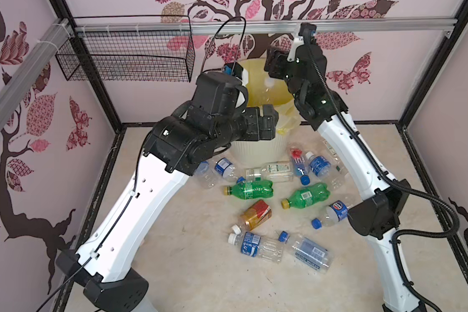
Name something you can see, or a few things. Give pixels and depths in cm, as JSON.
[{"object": "black wire basket", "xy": [128, 49], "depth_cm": 96.2}]
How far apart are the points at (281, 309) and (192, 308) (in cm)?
23.7
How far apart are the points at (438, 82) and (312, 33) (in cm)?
67.2
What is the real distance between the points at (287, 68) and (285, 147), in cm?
43.2
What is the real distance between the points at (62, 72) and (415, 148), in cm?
127.0
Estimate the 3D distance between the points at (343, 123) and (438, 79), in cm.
70.1
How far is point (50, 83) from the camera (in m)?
0.849
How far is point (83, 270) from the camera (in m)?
0.402
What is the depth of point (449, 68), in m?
1.033
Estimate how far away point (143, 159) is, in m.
0.432
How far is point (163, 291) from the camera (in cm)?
83.9
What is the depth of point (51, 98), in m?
0.856
